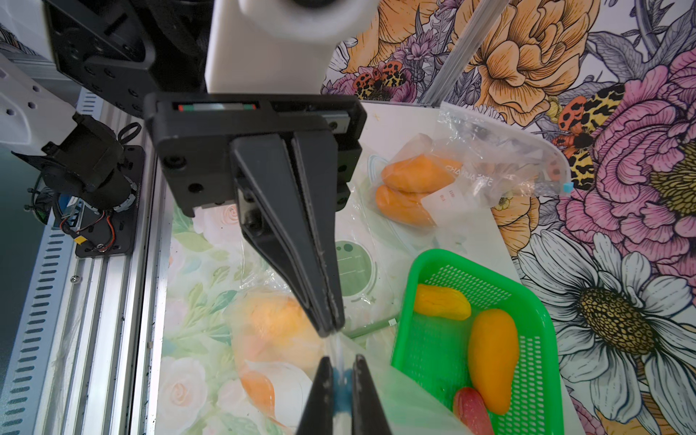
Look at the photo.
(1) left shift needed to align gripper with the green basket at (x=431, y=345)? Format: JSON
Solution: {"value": false}
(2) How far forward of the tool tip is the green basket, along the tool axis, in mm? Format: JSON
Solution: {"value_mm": 242}
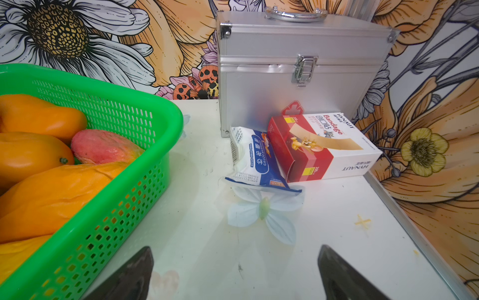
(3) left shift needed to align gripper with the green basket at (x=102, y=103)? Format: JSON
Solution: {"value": true}
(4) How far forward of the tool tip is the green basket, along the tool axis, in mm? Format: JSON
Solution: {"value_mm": 184}
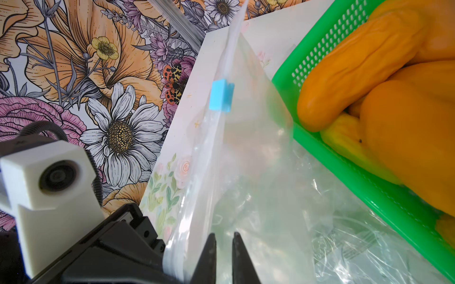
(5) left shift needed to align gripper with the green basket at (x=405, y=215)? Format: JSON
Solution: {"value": false}
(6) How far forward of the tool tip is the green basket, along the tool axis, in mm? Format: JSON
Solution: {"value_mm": 42}
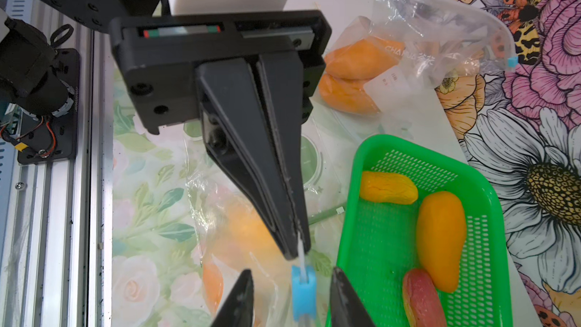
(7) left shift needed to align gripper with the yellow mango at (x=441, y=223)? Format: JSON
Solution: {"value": false}
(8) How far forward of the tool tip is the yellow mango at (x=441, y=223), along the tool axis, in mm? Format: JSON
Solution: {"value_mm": 250}
